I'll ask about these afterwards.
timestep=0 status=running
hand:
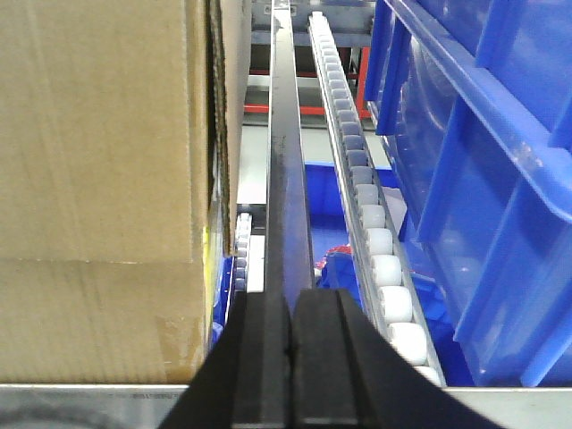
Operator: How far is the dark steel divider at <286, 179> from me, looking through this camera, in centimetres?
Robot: Somewhere near 41 cm.
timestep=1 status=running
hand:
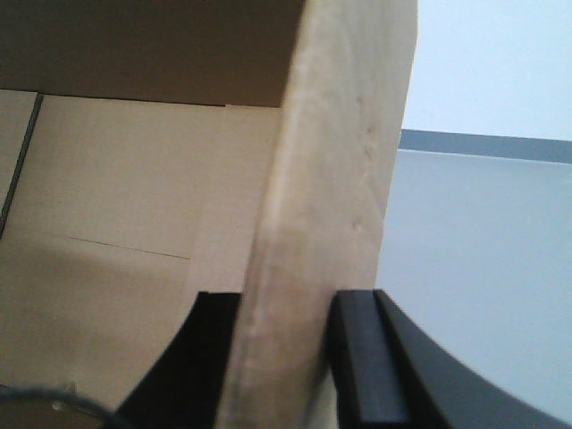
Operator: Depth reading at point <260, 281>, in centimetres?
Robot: I'd estimate 8 cm.
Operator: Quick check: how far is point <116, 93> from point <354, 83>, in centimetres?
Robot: About 34 cm.
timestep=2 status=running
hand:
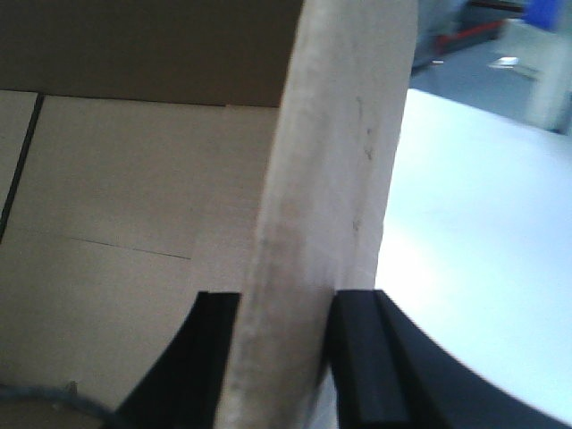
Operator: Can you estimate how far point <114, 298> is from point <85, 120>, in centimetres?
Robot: My estimate is 16 cm.
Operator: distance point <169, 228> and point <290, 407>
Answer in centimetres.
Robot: 29 cm
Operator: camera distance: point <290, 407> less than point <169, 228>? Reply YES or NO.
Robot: YES.
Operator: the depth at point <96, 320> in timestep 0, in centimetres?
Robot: About 23 cm.
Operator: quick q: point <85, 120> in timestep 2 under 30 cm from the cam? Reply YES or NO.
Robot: NO.
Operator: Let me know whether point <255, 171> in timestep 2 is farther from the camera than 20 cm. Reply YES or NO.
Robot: YES.
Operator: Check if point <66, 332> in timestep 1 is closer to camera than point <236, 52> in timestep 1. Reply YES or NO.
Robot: NO.
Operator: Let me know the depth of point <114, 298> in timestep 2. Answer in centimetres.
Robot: 36 cm or so.
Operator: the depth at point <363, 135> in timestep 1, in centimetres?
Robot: Estimated at 13 cm.
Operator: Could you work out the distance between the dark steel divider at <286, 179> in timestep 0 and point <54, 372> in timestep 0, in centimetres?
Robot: The distance is about 24 cm.
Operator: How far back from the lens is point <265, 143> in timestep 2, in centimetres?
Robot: Estimated at 35 cm.
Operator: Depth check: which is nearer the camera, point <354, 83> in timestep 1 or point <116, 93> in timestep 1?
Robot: Point <354, 83> in timestep 1, it seems.
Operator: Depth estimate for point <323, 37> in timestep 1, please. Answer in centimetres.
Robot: That's 10 cm.
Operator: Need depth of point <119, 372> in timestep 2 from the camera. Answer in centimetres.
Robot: It's roughly 34 cm from the lens.
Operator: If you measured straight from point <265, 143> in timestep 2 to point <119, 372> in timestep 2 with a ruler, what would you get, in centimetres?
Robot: The distance is about 21 cm.
